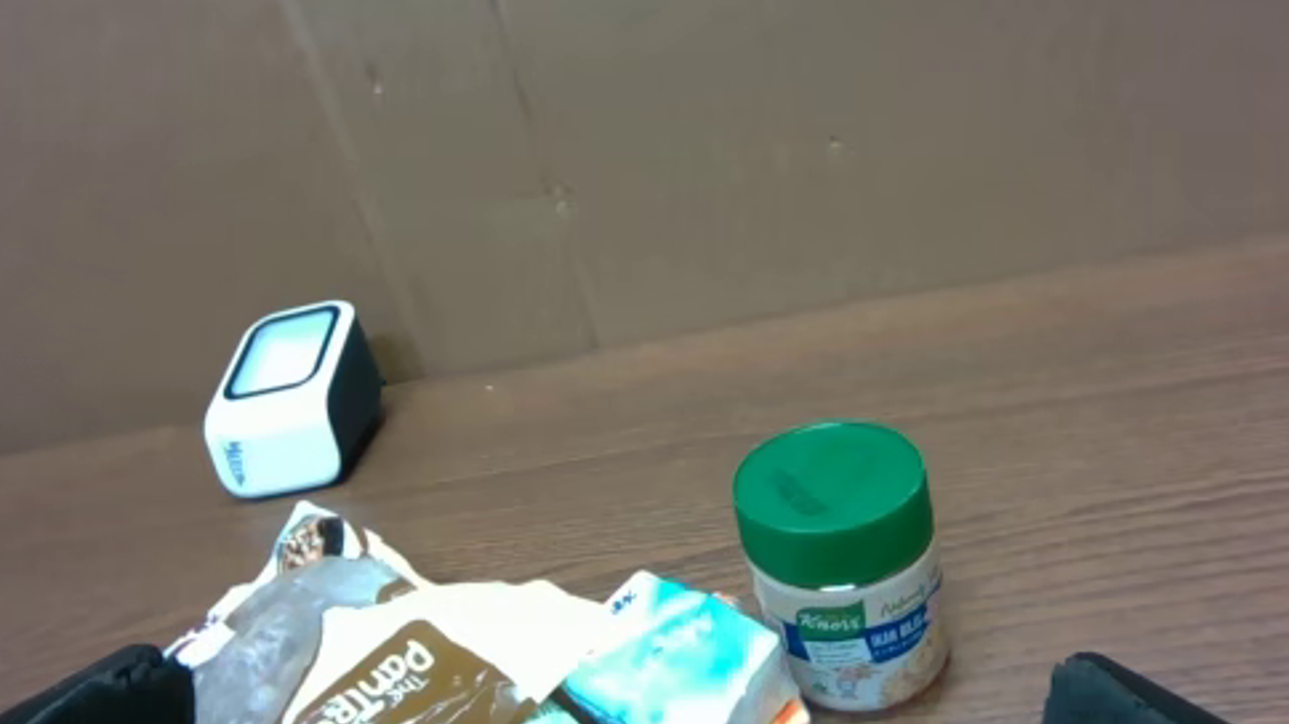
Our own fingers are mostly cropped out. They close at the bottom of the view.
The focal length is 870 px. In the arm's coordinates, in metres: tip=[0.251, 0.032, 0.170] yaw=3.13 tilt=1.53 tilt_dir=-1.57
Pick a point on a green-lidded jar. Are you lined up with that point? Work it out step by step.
Green-lidded jar: pixel (834, 491)
Going straight down, the gripper lands: below the image
Gap right in the image ~ 0.040 m
Gap up in the image ~ 0.165 m
Image right, in the arm's axes = (cos(yaw), sin(yaw)) = (cos(3.13), sin(3.13)) = (-1.000, 0.012)
Image up, in the arm's axes = (-sin(yaw), cos(yaw)) = (-0.012, -1.000)
Move = gap right * image right + gap up * image up = 0.040 * (-1.000, 0.012) + 0.165 * (-0.012, -1.000) = (-0.042, -0.165) m
New position = tip + move = (0.251, 0.032) + (-0.042, -0.165) = (0.209, -0.133) m
Distance to move = sqrt((-0.042)**2 + (-0.165)**2) = 0.170 m
Lined up (within 0.02 m)? 0.170 >= 0.02, so no
